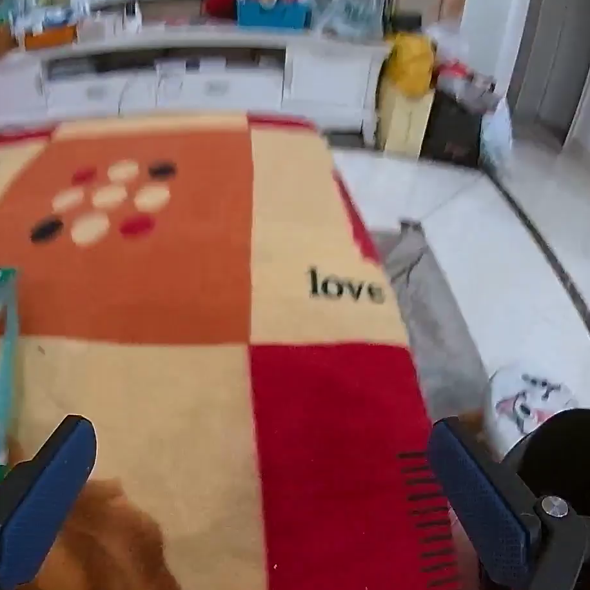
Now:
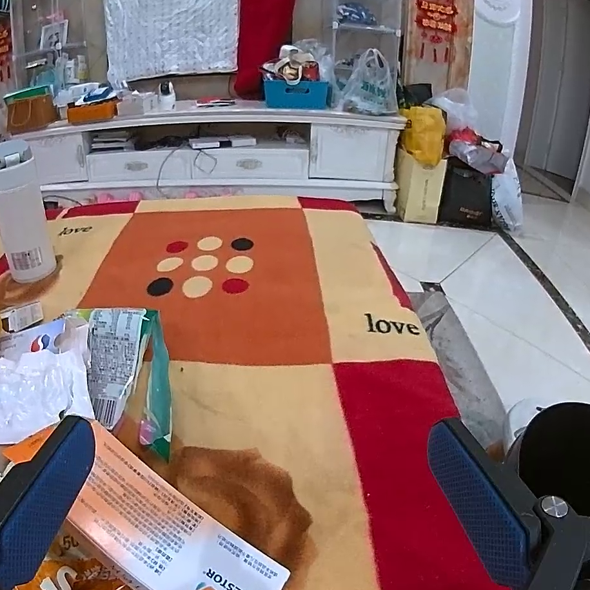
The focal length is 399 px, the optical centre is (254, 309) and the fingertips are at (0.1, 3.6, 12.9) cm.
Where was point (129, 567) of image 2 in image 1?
out of view
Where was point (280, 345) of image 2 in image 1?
[180, 313]
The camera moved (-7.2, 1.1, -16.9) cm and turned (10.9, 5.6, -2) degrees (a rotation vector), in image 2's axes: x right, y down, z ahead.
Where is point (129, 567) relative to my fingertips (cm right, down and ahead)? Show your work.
Match in image 1: out of view, so can't triangulate
Estimated depth ≈ 14.6 cm
Right of the camera ≈ -5.6 cm
Down from the camera ≈ 11.7 cm
From the fingertips = (right, down, depth) − fingertips = (-5.6, 11.7, 14.6) − (0.1, 3.6, 12.9) = (-5.7, 8.1, 1.7) cm
Is that point where the fingertips would close? no
